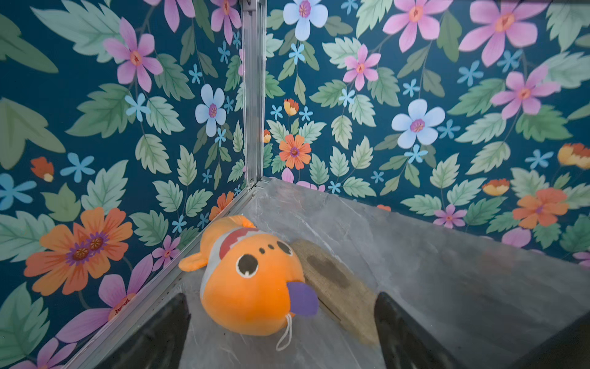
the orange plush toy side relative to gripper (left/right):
left
